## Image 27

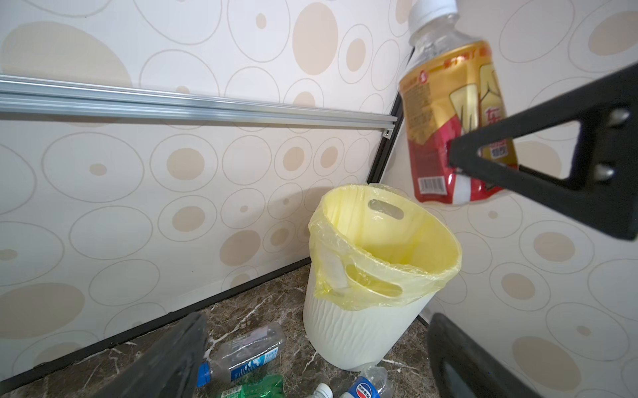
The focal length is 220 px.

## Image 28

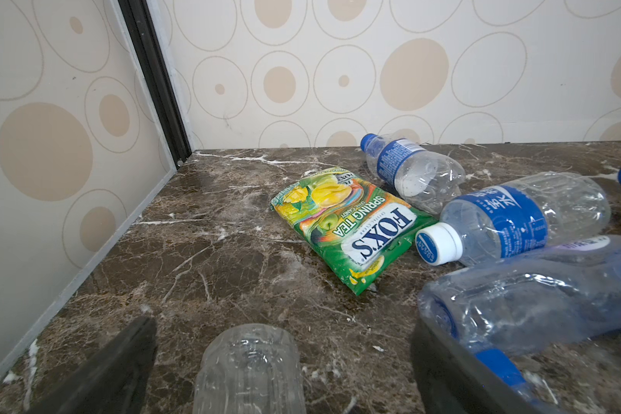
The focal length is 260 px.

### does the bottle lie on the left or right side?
right

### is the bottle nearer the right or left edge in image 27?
right

